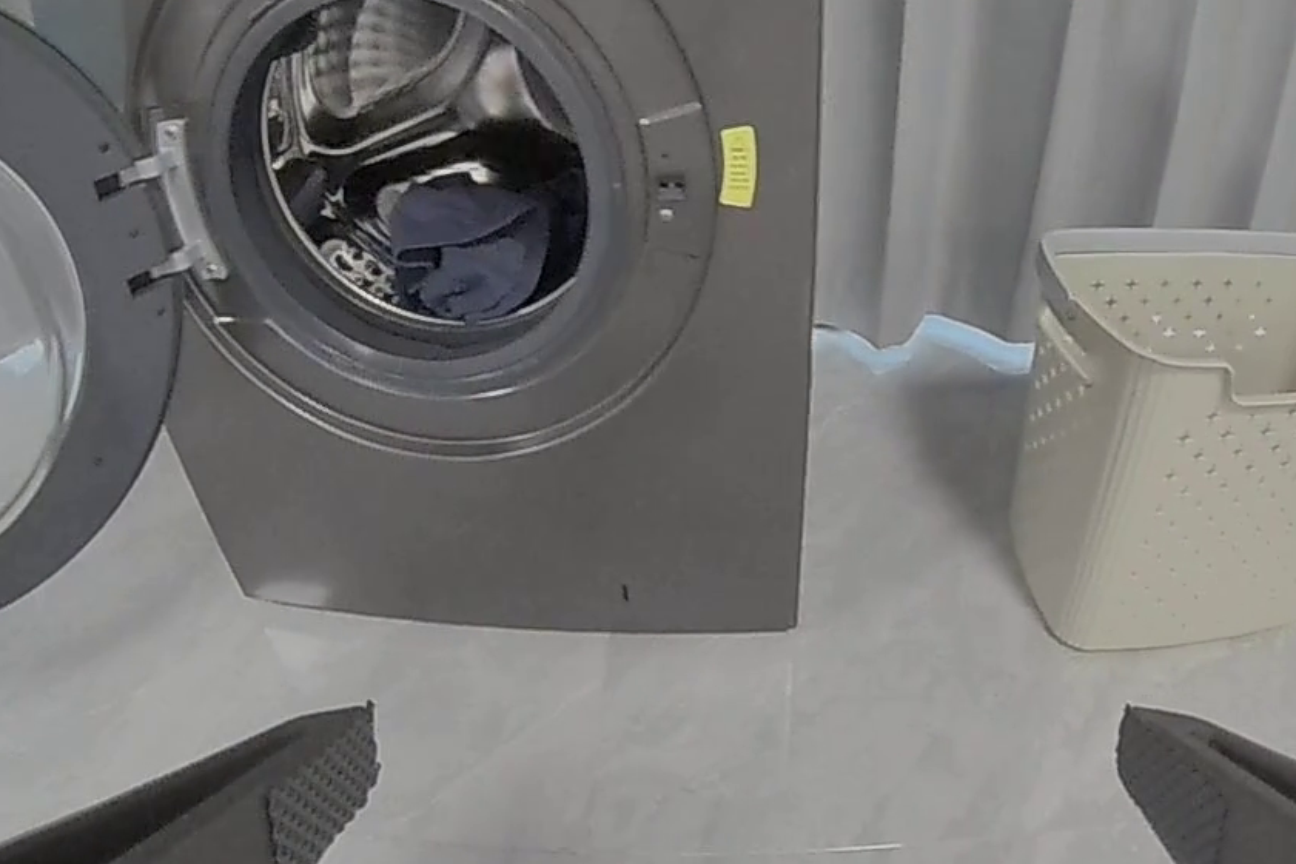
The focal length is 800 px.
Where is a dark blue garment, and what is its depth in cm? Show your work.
Pixel: (472, 245)
Opposite edges: (396, 251), (547, 251)
Apparent size = 547 − 396 = 151 px
Physical size ≈ 13.6 cm
Distance from the camera = focal length × physical size / apparent size = 800 × 13.6 / 151 = 72.1 cm
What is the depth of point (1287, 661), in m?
0.689
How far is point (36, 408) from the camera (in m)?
0.471
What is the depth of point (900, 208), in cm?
113.4
